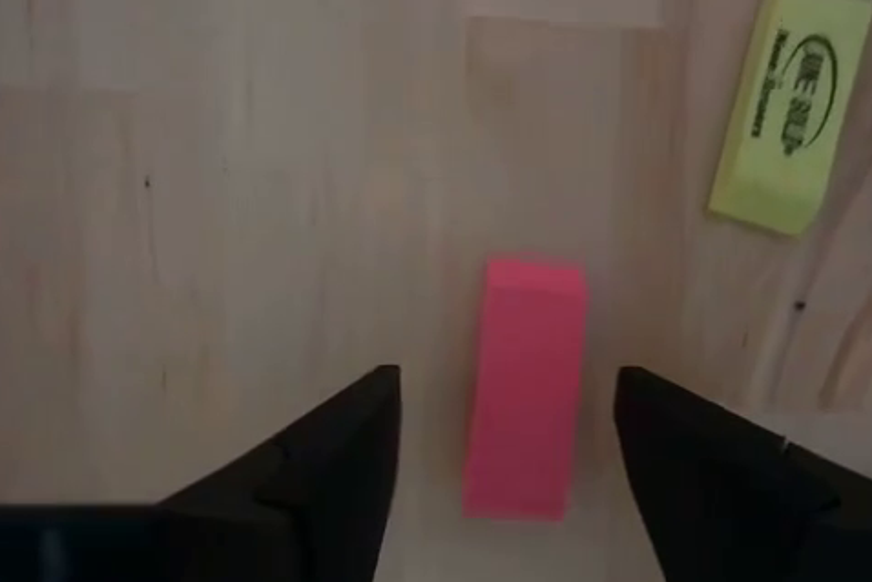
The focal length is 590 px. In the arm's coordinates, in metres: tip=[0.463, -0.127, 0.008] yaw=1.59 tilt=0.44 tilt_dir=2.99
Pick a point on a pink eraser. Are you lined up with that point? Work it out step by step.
Pink eraser: pixel (528, 387)
Where the gripper would land: (518, 399)
Gap right in the picture ≈ 0.002 m
Gap up in the picture ≈ 0.003 m
Picture right, in the arm's axes = (cos(yaw), sin(yaw)) = (cos(1.59), sin(1.59)) = (-0.019, 1.000)
Picture up, in the arm's axes = (-sin(yaw), cos(yaw)) = (-1.000, -0.019)
Move = gap right × picture right + gap up × picture up = 0.002 × (-0.019, 1.000) + 0.003 × (-1.000, -0.019) = (-0.003, 0.002) m
New position = tip + move = (0.463, -0.127) + (-0.003, 0.002) = (0.460, -0.125) m
Length of the move = √((-0.003)² + 0.002²) = 0.004 m
Lined up (within 0.02 m)? 0.004 < 0.02, so yes
